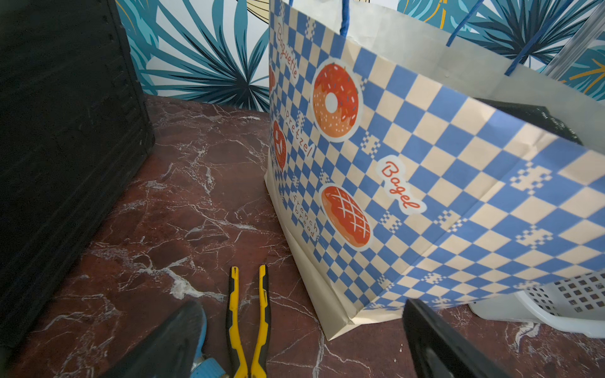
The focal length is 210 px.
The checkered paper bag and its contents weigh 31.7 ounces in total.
Query: Is the spot at (519,220) more remote from the camera than the pliers seen at (265,314)? Return JSON.
Result: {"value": false}
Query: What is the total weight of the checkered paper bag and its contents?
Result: The bag and its contents weigh 31.7 ounces in total.
Query: How far does the camera sit from the spot at (423,366)? Use centimetres. Return JSON.
Result: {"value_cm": 8}
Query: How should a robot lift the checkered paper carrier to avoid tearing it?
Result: Lift it gently by its cord handles, keeping it upright.
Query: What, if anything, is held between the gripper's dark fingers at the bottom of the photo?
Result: The gripper does not appear to be holding anything.
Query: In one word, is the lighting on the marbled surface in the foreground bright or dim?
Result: Dim
